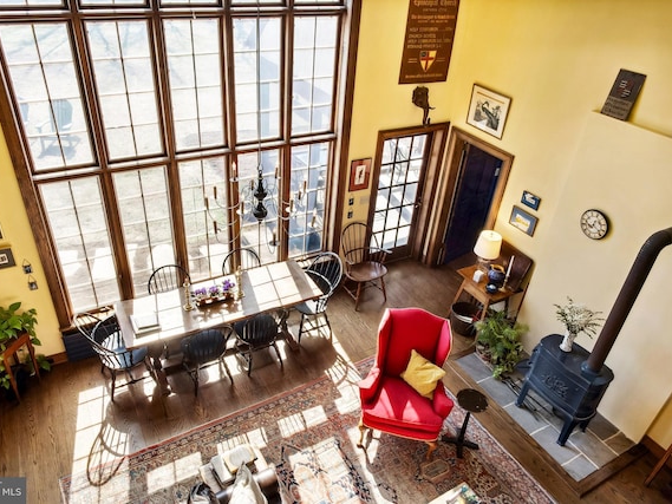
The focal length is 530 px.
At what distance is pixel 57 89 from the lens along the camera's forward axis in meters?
5.08

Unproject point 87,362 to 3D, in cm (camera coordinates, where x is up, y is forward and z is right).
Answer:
(-137, 642, -305)

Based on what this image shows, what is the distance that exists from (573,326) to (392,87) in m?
3.62

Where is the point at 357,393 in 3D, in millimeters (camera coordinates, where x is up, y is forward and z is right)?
(-1696, 6329, 252)

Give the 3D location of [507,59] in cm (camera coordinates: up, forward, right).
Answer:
(236, 654, 210)

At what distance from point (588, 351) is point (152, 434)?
488 centimetres

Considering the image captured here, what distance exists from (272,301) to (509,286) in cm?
312

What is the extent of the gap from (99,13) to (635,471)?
23.5ft

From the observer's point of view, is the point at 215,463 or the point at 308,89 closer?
the point at 215,463

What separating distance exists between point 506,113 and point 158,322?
490 cm

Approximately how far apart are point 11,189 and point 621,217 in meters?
6.21

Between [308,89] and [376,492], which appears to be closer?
[376,492]

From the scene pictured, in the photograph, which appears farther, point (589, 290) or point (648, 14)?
point (589, 290)

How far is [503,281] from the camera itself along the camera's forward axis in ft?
22.8

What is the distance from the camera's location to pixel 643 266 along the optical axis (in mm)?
4780

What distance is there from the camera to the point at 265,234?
710 cm

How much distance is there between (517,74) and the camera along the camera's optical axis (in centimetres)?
647

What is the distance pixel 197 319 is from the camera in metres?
5.92

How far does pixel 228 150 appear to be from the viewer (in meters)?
6.20

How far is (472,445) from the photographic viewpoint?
576 centimetres

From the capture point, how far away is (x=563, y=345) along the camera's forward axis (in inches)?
229
